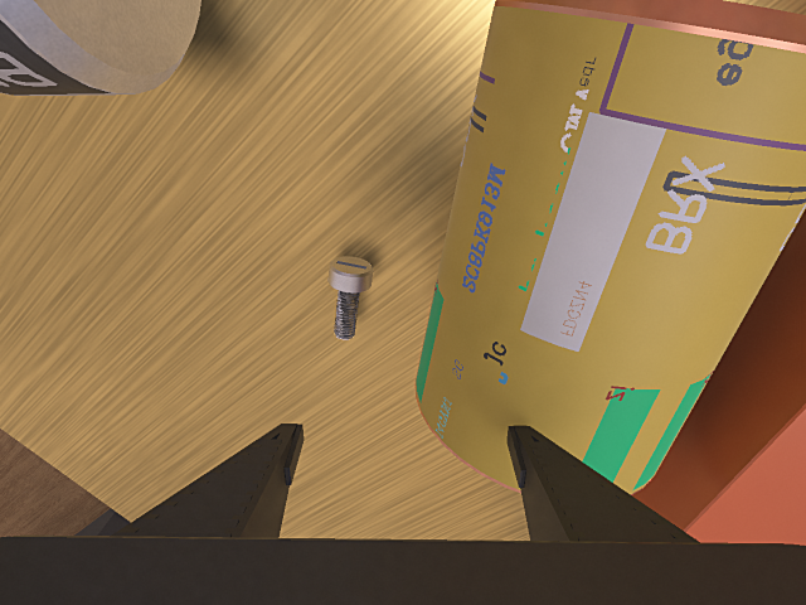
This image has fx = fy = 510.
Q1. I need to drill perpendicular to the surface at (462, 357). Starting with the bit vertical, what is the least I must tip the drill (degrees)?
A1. 49

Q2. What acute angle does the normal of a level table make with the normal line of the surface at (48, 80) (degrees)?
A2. 63

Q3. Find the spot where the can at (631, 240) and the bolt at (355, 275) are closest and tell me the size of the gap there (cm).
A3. 3

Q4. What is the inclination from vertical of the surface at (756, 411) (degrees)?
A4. 0

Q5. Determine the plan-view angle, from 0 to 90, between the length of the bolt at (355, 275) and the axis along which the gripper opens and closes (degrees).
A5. 82

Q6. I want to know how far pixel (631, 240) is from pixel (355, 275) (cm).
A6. 10

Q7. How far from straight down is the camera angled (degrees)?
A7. 29

